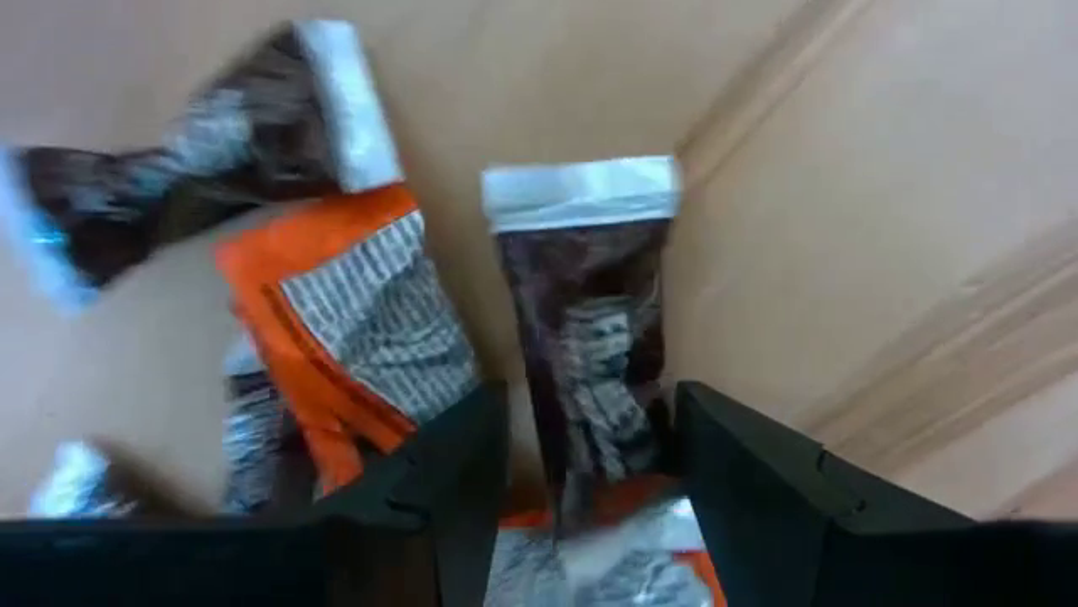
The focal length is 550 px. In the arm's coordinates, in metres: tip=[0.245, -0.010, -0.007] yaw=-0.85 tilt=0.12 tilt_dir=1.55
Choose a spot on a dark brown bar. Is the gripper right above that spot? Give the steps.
Dark brown bar: pixel (588, 338)
Where the gripper would land: (594, 404)
Gap right in the image ~ -0.001 m
Gap up in the image ~ 0.017 m
Image right, in the arm's axes = (cos(yaw), sin(yaw)) = (cos(-0.85), sin(-0.85)) = (0.660, -0.751)
Image up, in the arm's axes = (-sin(yaw), cos(yaw)) = (0.751, 0.660)
Move = gap right * image right + gap up * image up = -0.001 * (0.660, -0.751) + 0.017 * (0.751, 0.660) = (0.012, 0.012) m
Goal = tip + move = (0.245, -0.010) + (0.012, 0.012) = (0.257, 0.002) m
Length of the move = sqrt(0.012**2 + 0.012**2) = 0.017 m
Lined up (within 0.02 m)? 0.017 < 0.02, so yes
